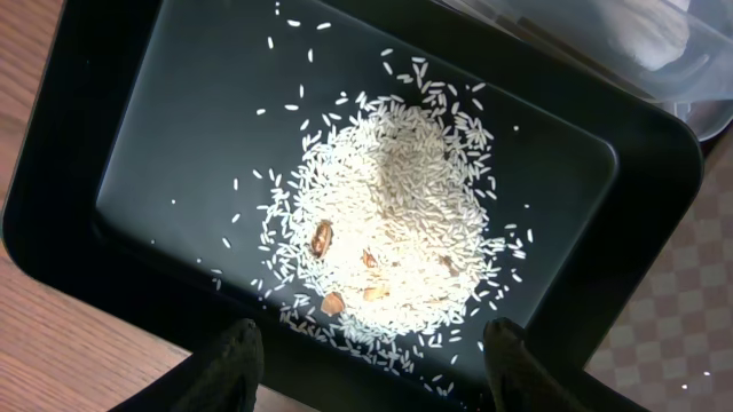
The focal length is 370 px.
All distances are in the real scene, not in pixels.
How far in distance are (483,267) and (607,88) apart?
0.10 meters

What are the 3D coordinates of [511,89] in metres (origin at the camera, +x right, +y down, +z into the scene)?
(0.071, -0.059, 0.185)

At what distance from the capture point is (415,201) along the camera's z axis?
193mm

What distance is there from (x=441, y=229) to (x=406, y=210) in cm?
2.1

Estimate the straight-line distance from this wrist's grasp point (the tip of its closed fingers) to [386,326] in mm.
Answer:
120

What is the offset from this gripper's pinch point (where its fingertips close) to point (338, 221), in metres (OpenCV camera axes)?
(-0.015, -0.026, 0.103)

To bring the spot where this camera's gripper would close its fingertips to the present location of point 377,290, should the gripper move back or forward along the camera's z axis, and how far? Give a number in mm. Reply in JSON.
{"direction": "forward", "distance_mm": 107}

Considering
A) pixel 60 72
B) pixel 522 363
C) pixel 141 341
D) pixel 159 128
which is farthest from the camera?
pixel 141 341

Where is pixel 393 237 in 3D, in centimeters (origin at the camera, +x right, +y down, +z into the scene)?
(1.3, 1.6, 19.6)

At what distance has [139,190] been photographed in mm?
207

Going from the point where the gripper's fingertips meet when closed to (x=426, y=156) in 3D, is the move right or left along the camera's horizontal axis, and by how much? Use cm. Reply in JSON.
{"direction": "right", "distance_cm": 3.0}

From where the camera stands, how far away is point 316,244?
20.2 cm

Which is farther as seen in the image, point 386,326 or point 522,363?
point 386,326

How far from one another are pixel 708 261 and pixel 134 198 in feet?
1.03

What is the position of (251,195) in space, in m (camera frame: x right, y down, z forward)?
(-0.064, -0.007, 0.203)

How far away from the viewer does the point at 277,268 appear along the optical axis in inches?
8.22

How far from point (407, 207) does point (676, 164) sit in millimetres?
120

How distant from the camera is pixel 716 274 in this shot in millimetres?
196

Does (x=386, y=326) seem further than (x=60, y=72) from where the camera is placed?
Yes

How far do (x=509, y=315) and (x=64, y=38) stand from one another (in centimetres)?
25.2

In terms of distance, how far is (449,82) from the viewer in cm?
18.8

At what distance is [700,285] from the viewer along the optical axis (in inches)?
7.79

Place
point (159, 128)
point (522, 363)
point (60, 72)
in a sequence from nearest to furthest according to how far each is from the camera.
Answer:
point (522, 363) → point (60, 72) → point (159, 128)

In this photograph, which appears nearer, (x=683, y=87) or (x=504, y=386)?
(x=504, y=386)

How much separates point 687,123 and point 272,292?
9.14 inches

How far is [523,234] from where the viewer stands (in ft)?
0.65

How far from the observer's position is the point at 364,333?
0.697 feet
